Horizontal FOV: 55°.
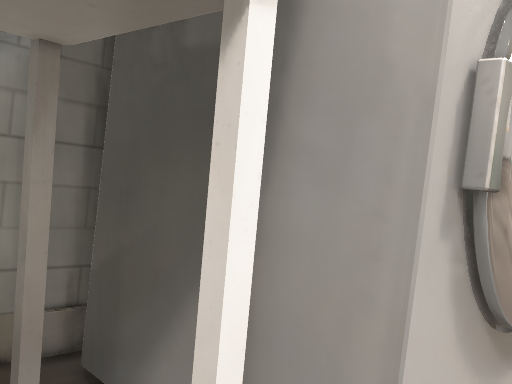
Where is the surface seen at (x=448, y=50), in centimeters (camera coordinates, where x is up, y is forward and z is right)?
(12.0, 41.3, 16.3)

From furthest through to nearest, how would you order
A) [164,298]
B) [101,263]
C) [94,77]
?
[94,77] > [101,263] > [164,298]

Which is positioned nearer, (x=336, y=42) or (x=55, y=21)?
(x=336, y=42)

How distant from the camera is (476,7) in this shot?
44.2 centimetres

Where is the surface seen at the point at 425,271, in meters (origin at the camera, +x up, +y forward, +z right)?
(-0.070, 0.428, 0.149)

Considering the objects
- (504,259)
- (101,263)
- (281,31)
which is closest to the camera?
(504,259)

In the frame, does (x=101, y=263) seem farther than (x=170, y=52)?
Yes

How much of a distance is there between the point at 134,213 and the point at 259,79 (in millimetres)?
412

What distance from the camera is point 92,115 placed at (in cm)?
89.7

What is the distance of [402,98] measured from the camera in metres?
0.433

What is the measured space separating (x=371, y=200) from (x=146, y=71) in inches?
17.09

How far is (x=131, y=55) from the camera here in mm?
764

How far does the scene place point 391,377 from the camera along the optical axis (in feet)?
1.396

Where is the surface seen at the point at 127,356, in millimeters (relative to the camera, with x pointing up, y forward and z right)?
(-245, 724, -191)

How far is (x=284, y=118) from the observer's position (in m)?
0.531

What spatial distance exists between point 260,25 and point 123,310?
51.7 cm

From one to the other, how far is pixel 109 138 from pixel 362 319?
528mm

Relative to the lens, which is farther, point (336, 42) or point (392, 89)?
point (336, 42)

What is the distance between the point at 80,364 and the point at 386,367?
629 mm

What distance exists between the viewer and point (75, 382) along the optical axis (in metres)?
0.795

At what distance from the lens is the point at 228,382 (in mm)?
398

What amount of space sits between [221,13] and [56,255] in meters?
0.534

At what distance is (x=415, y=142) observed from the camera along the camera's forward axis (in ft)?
1.385
